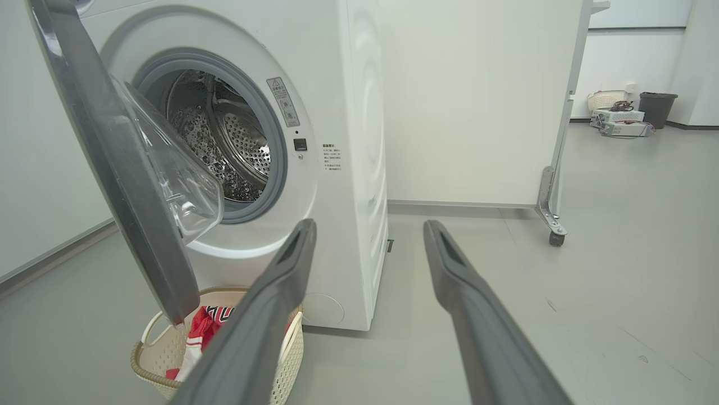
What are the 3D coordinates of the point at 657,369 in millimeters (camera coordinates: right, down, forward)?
(576, 325, 487)

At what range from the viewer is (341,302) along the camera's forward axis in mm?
562

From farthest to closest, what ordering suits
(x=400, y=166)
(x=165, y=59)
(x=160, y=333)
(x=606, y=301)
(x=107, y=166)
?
(x=400, y=166) > (x=606, y=301) > (x=160, y=333) > (x=165, y=59) > (x=107, y=166)

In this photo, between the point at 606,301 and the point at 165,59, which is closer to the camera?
the point at 165,59

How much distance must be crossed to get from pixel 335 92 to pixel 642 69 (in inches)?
123.02

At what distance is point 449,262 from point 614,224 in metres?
1.233

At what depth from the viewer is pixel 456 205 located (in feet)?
3.435

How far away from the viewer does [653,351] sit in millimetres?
519

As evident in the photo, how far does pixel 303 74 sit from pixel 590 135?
248.4 centimetres

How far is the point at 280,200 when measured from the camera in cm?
50.0

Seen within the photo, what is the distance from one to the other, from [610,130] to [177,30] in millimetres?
2757

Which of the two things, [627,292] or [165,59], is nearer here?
[165,59]

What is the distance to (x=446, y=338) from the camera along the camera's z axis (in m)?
0.594

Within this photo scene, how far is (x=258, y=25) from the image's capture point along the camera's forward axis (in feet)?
1.195

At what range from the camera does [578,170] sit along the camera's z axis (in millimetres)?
1412

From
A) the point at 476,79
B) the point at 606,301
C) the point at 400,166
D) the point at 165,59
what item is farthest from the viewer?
the point at 400,166

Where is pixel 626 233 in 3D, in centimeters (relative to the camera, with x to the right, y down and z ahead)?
(90.6, 11.4, 89.3)

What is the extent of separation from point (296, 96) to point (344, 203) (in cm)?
17.9

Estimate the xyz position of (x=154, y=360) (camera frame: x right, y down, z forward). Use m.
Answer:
(-0.359, 0.287, 0.479)

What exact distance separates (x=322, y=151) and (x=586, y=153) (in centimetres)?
194.7

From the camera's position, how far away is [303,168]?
46.2cm

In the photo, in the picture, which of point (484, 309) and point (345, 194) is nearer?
point (484, 309)

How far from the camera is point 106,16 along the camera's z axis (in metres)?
0.394
